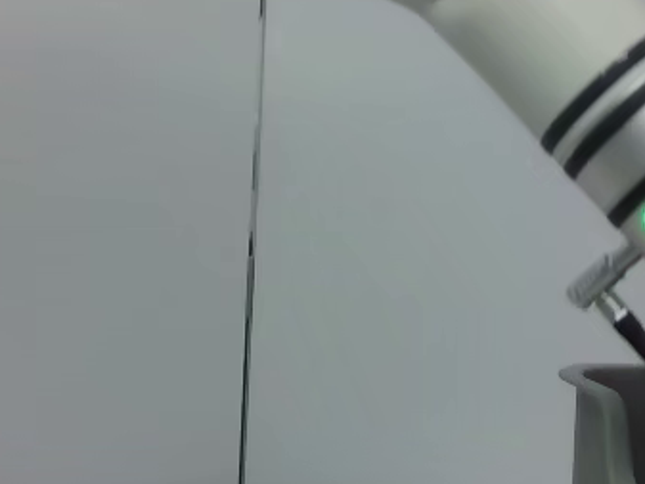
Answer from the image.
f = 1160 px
> distance from camera to the spot at pixel <226, 274>, in centimetres?
81.5
> distance from camera to the spot at pixel <446, 374>, in centimetres?
86.0
> distance from camera to the spot at pixel <508, 314>, in centimetres?
86.5
> distance from camera to the spot at pixel <540, 328>, in centimetres?
87.1
> distance from camera to the spot at pixel <511, 310>, in centimetres?
86.5
> distance from camera to the spot at pixel <104, 379>, in centimetres?
79.7
